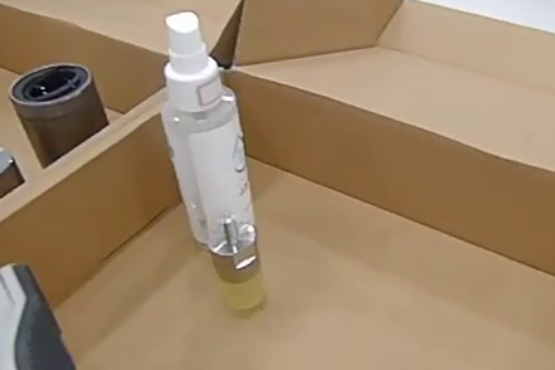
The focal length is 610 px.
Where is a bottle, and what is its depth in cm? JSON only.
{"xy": [201, 150], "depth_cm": 31.7}
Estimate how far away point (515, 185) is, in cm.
33.4
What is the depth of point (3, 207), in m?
0.306
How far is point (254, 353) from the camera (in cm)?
31.6
